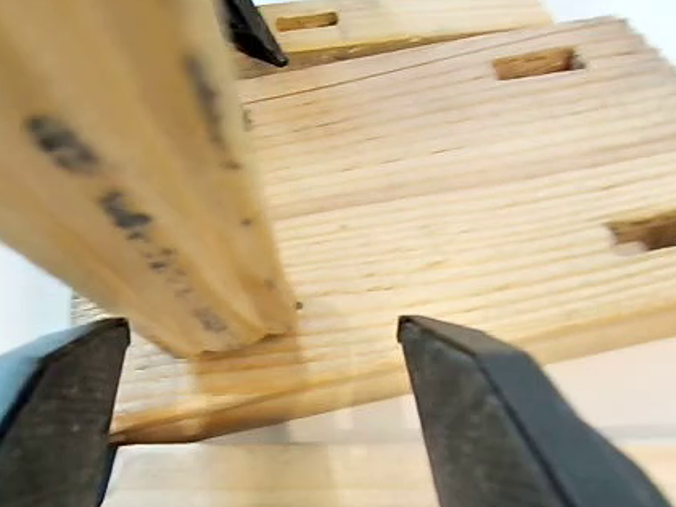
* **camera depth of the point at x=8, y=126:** 52 millimetres
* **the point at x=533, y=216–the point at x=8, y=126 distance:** 138 millimetres
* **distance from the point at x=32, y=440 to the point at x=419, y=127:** 152 millimetres
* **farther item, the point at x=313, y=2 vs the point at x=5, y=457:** The point at x=313, y=2
